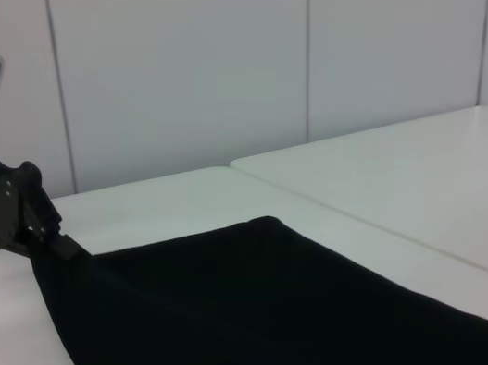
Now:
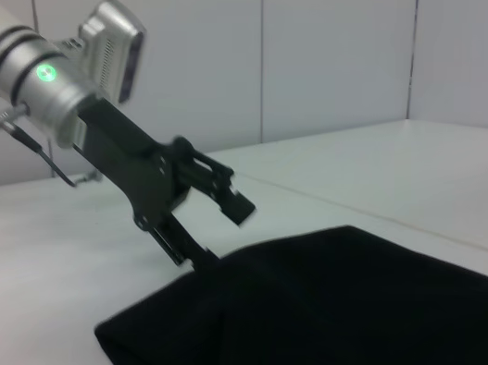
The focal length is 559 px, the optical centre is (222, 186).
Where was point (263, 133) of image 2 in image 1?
[309, 130]
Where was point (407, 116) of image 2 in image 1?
[478, 103]
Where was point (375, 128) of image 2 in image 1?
[440, 120]
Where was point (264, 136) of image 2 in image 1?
[310, 133]
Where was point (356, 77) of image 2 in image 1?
[417, 61]
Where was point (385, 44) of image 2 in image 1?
[452, 22]
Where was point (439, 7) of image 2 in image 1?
out of view
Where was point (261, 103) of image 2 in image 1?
[307, 97]
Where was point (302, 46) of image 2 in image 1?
[353, 30]
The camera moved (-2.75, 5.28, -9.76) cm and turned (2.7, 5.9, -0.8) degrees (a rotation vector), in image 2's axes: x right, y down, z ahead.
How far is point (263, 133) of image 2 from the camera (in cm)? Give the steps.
Match in image 1: (309, 130)
Lens distortion: small
Without the rotation = (309, 130) rotated by (-2.7, -5.9, 0.8) degrees = (251, 158)
Shift in y = 158 - 133 = 25 px
Pixels from centre = 158 - 186 = -28 px
Depth = (focal length * move down - pixels from centre * move ahead) / shift = (559 * 5.28 - (-28) * (-9.76)) / 25 = (2951.52 - 273.28) / 25 = 2678.24 / 25 = 107.1 cm
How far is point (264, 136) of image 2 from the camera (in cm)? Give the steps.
Match in image 1: (310, 133)
Lens distortion: small
Without the rotation = (310, 133) rotated by (-2.7, -5.9, 0.8) degrees = (252, 161)
Shift in y = 161 - 136 = 25 px
Pixels from centre = 161 - 186 = -25 px
Depth = (focal length * move down - pixels from centre * move ahead) / shift = (559 * 5.28 - (-25) * (-9.76)) / 25 = (2951.52 - 244) / 25 = 2707.52 / 25 = 108.3 cm
